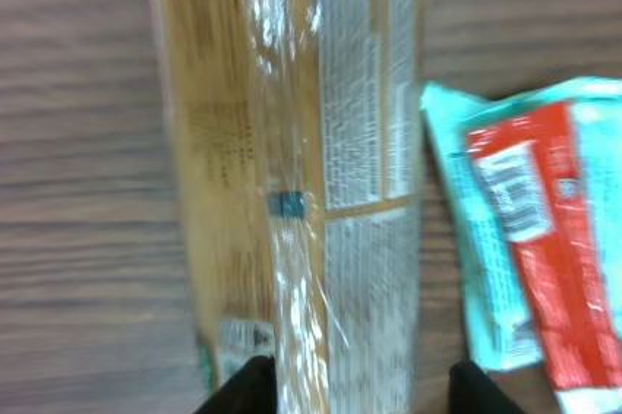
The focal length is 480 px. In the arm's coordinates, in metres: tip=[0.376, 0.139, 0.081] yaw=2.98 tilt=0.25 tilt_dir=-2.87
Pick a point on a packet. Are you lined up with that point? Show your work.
Packet: at (523, 151)
Where the gripper would land: (326, 263)
Error right in the image ≈ 0.063 m
Error up in the image ≈ 0.034 m
Image right, in the arm's axes = (cos(yaw), sin(yaw)) = (cos(2.98), sin(2.98)) = (-0.987, 0.161)
Image up, in the arm's axes = (-sin(yaw), cos(yaw)) = (-0.161, -0.987)
Move = error right · image right + error up · image up = 0.063 · (-0.987, 0.161) + 0.034 · (-0.161, -0.987) = (-0.068, -0.023) m
New position = tip + move = (0.376, 0.139) + (-0.068, -0.023) = (0.308, 0.116) m
Length of the move = √((-0.068)² + (-0.023)²) = 0.072 m
Lined up (within 0.02 m)? 0.072 ≥ 0.02, so no
